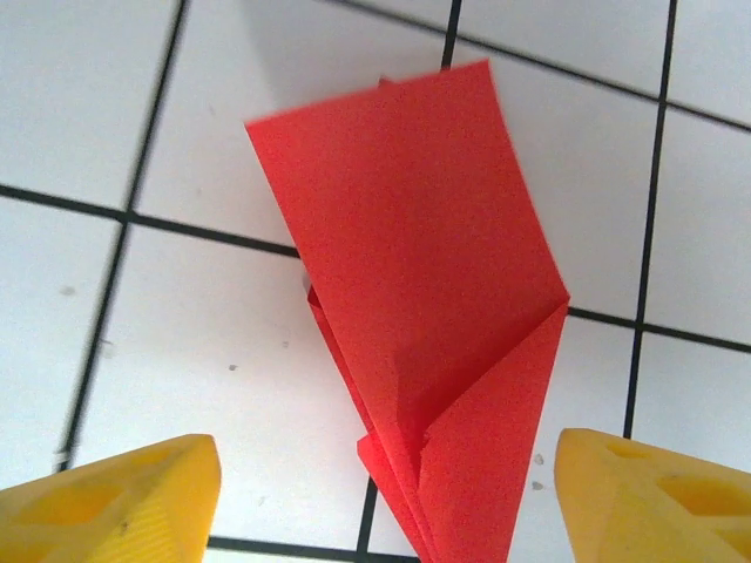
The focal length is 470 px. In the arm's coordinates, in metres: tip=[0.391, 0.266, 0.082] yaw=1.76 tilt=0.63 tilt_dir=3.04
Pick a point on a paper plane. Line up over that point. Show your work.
Paper plane: pixel (412, 293)
Spot straight below the gripper: (342, 412)
Offset right in the image: about 0.021 m
Offset up in the image: about 0.040 m
Image right, in the arm's axes = (cos(yaw), sin(yaw)) = (cos(1.76), sin(1.76)) = (-0.188, 0.982)
Image up, in the arm's axes = (-sin(yaw), cos(yaw)) = (-0.982, -0.188)
Move = offset right * image right + offset up * image up = 0.021 * (-0.188, 0.982) + 0.040 * (-0.982, -0.188) = (-0.043, 0.013) m
New position = tip + move = (0.391, 0.266) + (-0.043, 0.013) = (0.348, 0.279) m
Distance to move = sqrt((-0.043)^2 + 0.013^2) = 0.045 m
Lined up before the move (within 0.02 m)? 0.045 >= 0.02, so no
